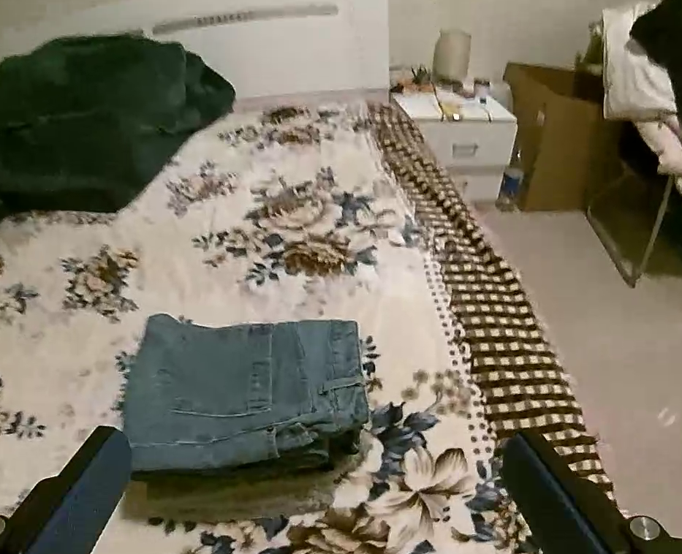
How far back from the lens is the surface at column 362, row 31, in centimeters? approx. 153.9 cm
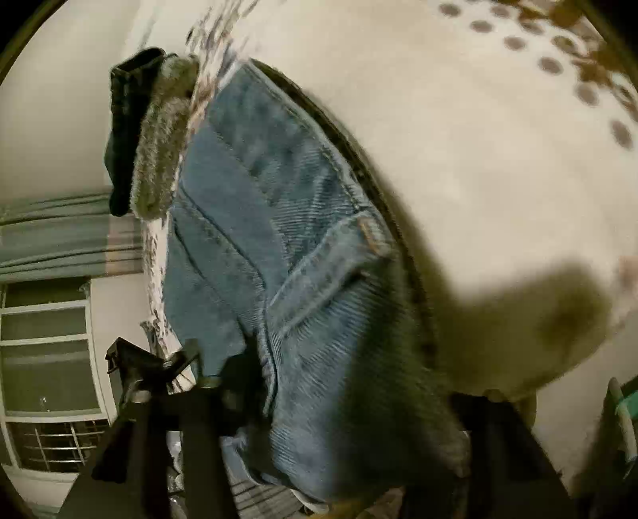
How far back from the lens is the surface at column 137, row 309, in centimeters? approx. 142.3 cm
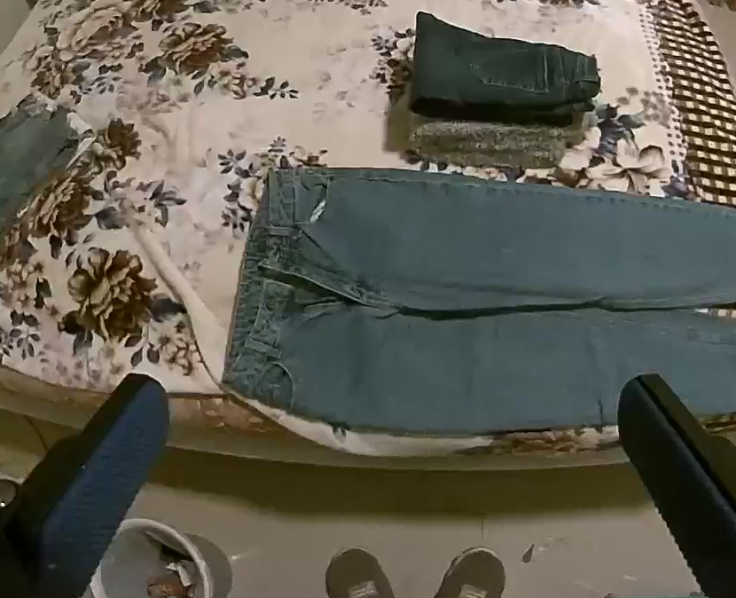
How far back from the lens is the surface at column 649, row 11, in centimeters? approx. 96.6 cm
